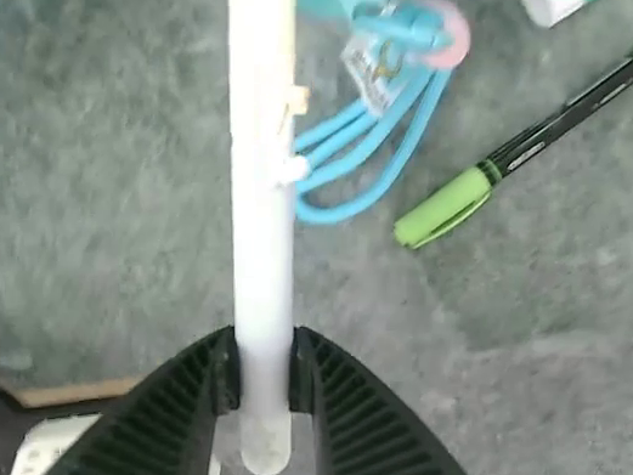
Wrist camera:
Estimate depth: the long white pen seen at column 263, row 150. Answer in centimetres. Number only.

11.1

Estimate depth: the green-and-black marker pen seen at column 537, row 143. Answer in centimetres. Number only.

22.3

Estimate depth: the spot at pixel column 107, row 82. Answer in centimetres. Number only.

20.5

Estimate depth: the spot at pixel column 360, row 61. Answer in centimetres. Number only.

20.5

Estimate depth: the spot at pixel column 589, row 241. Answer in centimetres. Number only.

23.8

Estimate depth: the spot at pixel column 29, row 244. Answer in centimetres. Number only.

22.0

